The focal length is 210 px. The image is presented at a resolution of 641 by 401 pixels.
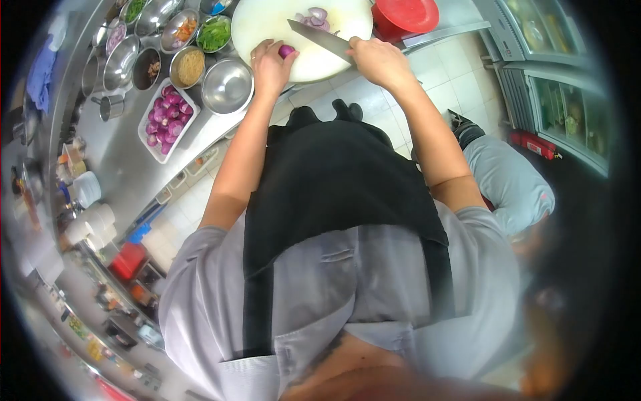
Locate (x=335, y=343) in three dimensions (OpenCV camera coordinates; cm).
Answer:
(2.0, 12.5, 13.4)

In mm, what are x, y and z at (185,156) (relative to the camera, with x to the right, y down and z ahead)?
(-460, -127, 635)

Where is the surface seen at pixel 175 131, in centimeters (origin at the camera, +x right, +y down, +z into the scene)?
(-43.3, -19.1, 52.4)

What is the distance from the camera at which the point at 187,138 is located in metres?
0.607

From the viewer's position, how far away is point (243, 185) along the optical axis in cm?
37.7

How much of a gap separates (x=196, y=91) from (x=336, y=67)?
448 millimetres

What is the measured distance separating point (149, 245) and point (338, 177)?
2.475m

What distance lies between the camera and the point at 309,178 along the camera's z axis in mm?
268

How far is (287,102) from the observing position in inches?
50.57

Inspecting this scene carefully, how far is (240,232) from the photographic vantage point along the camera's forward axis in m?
0.222

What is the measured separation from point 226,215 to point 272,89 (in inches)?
10.54

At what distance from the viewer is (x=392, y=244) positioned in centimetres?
18.5

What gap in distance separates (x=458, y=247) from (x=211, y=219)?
1.241 ft

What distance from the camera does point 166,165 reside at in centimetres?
64.1

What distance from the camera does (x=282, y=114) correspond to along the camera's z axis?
45.88 inches

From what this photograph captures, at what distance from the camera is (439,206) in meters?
0.219
